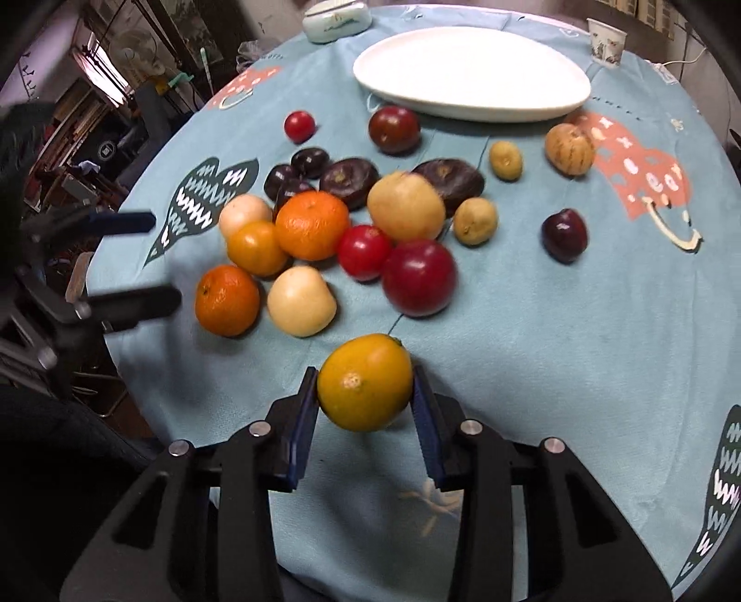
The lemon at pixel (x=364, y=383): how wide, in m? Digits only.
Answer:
0.04
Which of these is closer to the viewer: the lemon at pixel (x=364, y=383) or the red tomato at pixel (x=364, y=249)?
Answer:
lemon
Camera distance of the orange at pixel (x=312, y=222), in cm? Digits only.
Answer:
15
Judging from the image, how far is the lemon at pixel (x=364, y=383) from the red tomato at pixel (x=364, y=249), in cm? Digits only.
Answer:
8
